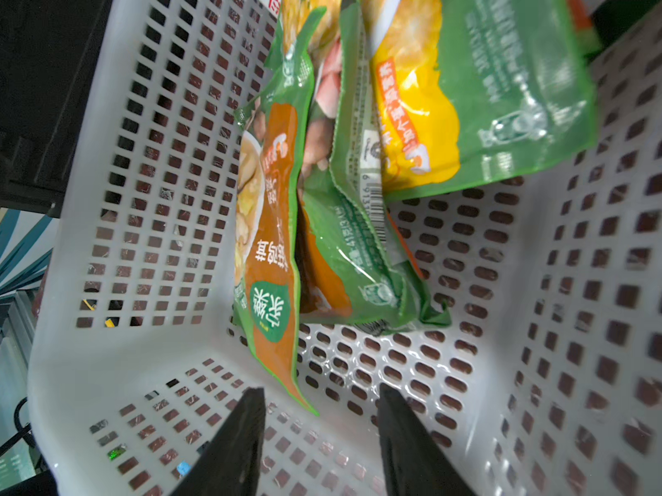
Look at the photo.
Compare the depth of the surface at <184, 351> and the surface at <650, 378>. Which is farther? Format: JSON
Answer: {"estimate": "surface at <184, 351>"}
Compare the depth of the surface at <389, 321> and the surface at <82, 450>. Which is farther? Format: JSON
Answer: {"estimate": "surface at <82, 450>"}
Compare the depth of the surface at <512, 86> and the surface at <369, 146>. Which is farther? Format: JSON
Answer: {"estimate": "surface at <369, 146>"}
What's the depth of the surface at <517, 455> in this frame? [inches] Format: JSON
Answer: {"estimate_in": 4.5}
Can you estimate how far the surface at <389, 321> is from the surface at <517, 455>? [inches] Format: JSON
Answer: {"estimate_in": 3.0}
